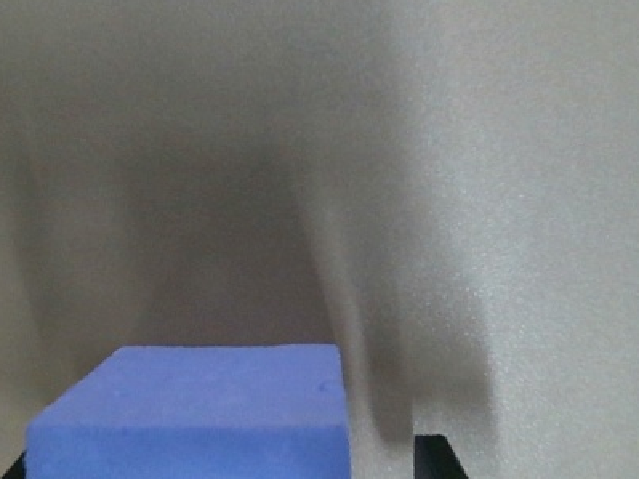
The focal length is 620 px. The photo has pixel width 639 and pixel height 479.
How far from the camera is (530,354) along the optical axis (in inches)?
6.43

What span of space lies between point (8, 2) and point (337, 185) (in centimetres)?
10.0

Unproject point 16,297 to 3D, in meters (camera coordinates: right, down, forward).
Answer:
(-0.082, 0.016, 0.164)

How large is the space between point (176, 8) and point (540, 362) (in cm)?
13.1

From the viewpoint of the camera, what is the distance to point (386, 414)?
0.165m

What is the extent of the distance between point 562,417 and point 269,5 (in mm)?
130

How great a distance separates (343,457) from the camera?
0.108m

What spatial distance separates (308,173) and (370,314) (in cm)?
4.0

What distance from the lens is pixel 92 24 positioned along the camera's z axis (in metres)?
0.158

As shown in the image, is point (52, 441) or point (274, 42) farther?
point (274, 42)

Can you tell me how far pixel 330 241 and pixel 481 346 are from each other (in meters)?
0.048

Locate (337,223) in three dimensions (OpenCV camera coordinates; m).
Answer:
(0.004, -0.004, 0.161)

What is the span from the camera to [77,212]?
0.162 meters

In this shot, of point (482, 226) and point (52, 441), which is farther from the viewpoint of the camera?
point (482, 226)

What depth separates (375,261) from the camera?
0.162m

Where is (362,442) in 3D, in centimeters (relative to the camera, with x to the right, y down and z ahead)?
(1.1, 5.4, 16.6)

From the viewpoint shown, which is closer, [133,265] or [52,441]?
[52,441]

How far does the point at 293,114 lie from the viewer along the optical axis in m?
0.159

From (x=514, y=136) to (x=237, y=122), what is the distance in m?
0.071

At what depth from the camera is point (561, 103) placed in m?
0.158

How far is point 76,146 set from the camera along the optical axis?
16.0cm
